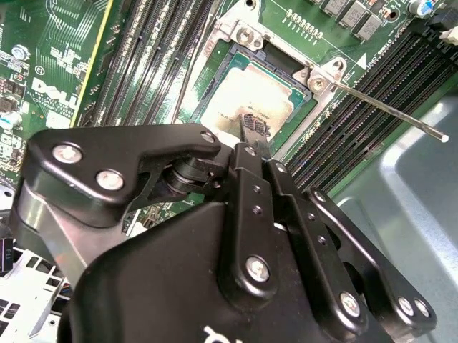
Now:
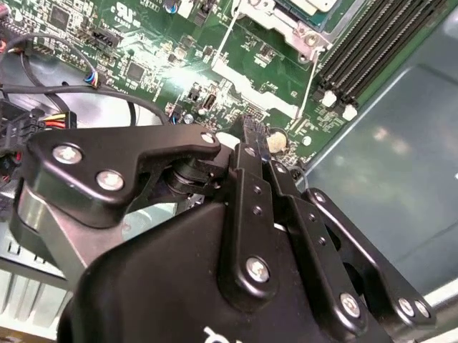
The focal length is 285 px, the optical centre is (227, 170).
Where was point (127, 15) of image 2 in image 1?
hidden
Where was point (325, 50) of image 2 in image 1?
hidden
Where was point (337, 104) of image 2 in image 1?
hidden
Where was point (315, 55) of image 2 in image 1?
hidden
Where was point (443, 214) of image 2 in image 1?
out of view
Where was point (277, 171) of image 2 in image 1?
on the gripper
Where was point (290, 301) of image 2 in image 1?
on the gripper
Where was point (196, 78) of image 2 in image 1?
hidden
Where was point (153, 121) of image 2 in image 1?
hidden
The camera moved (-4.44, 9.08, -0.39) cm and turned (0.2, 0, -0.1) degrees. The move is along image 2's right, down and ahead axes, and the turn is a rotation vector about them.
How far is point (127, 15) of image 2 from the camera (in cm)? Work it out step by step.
In image 1: hidden, so can't triangulate
Depth by eye: about 19.0 cm
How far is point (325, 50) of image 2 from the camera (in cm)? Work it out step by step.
In image 1: hidden, so can't triangulate
Depth by eye: about 19.8 cm
